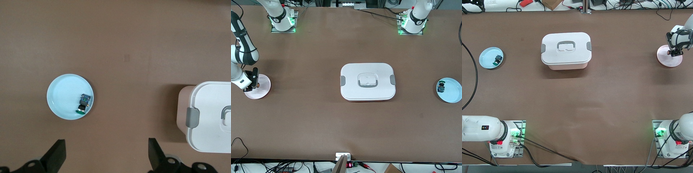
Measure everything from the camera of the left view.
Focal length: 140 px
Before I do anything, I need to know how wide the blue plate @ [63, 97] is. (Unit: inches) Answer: approx. 7.3 in
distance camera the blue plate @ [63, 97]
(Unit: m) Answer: approx. 0.570 m
